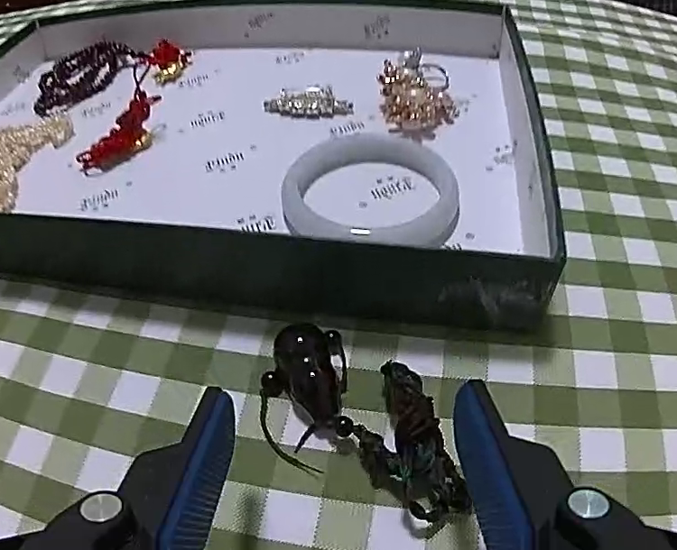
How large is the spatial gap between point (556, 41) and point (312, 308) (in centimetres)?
25.9

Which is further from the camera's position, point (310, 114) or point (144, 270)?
point (310, 114)

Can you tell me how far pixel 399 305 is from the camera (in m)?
0.17

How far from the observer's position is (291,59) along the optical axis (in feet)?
1.02

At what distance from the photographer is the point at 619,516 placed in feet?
0.23

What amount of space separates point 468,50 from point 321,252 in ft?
0.69

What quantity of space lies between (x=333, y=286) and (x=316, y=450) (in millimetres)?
50

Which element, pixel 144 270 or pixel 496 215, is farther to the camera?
pixel 496 215

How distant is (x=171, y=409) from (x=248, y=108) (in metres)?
0.17

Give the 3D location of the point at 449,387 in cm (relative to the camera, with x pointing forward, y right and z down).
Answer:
(16.3, 3.3, 3.4)

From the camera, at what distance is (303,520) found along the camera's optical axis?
13.7 cm

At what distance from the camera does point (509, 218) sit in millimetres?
210

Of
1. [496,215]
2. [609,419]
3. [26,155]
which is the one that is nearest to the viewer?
[609,419]

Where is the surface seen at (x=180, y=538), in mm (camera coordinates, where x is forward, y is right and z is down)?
(76, -24, 41)

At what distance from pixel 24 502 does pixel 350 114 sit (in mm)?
221

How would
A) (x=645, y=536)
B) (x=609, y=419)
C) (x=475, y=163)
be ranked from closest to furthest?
(x=645, y=536) < (x=609, y=419) < (x=475, y=163)

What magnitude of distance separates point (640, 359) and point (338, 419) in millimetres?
102

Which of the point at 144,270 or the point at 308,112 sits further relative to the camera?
the point at 308,112

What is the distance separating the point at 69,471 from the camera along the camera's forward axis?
0.15 meters

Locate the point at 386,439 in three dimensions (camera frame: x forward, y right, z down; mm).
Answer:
(152, 14, 47)

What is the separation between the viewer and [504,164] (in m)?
0.23

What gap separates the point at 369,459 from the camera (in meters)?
0.15

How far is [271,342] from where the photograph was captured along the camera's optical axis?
177mm
